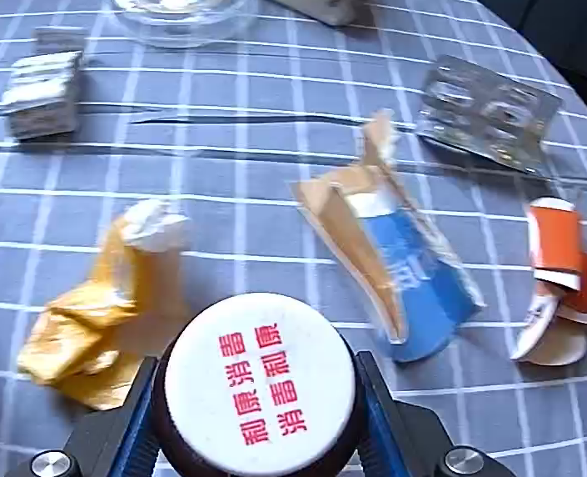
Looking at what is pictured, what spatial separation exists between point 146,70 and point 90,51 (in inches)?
1.42

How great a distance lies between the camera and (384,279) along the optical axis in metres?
0.169

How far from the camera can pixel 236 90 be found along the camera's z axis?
236 mm

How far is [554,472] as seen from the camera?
164mm

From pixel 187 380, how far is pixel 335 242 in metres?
0.112

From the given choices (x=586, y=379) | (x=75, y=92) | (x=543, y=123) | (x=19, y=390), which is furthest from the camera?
(x=543, y=123)

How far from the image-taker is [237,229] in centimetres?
19.8

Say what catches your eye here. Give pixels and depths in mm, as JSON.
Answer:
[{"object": "bottle", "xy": [258, 400], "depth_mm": 79}]

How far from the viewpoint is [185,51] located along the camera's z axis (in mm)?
247

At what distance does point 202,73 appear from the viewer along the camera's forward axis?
240mm

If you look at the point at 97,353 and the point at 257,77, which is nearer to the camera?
the point at 97,353

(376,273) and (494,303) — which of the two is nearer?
(376,273)

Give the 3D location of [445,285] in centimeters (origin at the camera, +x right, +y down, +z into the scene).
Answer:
(5.5, 1.7, 17.9)

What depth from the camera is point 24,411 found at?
5.87 inches

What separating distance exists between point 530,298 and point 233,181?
13.6 cm

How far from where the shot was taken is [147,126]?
21.8 centimetres

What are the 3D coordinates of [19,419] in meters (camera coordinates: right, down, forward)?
(-0.091, 0.062, 0.147)

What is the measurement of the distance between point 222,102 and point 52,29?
0.098 m
